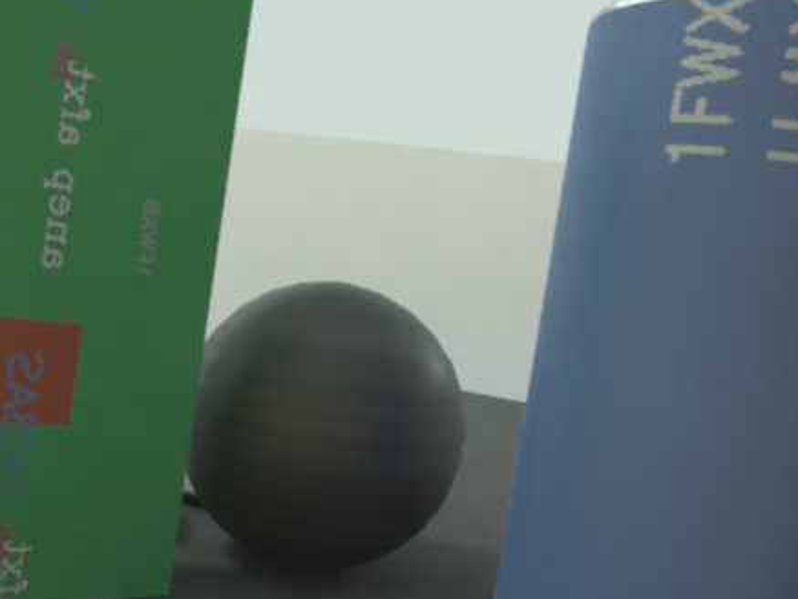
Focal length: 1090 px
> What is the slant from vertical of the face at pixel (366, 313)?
57 degrees.
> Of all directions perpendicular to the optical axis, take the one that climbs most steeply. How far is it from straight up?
2 degrees.
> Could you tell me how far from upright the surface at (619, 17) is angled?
1 degree.
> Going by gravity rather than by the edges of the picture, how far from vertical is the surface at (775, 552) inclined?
0 degrees.
